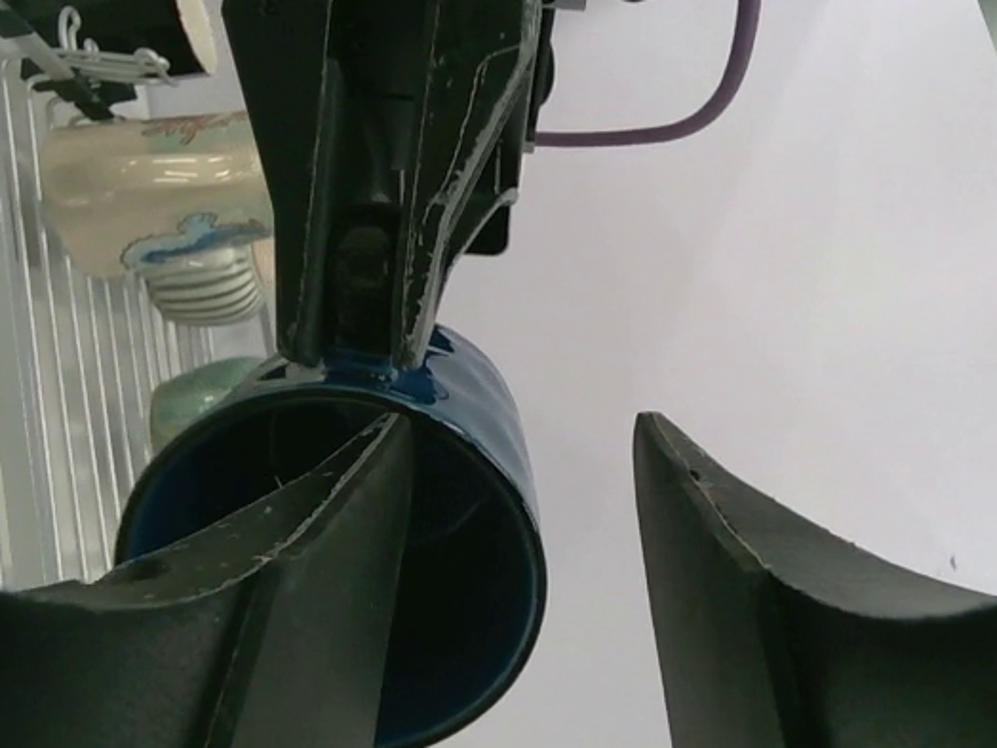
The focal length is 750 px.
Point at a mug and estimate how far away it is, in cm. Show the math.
Pixel: (141, 196)
Opposite edges: (144, 121), (165, 264)
Span in pixels = √((165 − 144)² + (264 − 121)²) = 145 px
Actual span ≈ 8.5 cm
Distance = focal length × actual span / span in pixels = 750 × 8.5 / 145 = 44.0 cm
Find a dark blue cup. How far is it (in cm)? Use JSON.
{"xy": [470, 592], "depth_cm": 18.4}
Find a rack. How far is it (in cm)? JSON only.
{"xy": [52, 354], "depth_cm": 46.8}
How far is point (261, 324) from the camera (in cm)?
69.0
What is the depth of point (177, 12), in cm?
51.8
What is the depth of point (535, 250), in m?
0.77
